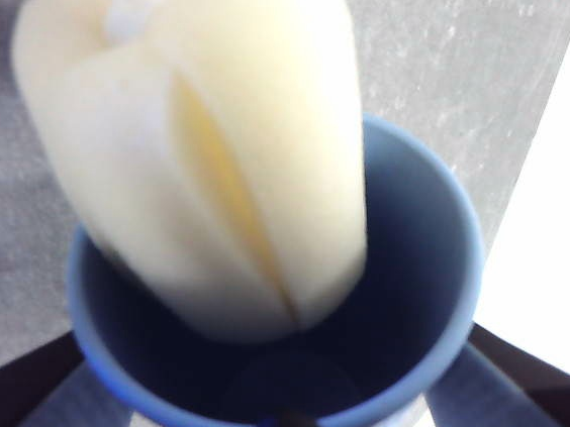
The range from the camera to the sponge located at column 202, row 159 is seven centimetres.
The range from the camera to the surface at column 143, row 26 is seven centimetres.
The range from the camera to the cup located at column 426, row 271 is ten centimetres.
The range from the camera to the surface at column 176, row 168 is seven centimetres.
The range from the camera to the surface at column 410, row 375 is seven centimetres.
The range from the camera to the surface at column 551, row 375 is seven centimetres.
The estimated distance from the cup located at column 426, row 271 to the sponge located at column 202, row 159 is six centimetres.
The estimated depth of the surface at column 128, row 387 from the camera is six centimetres.
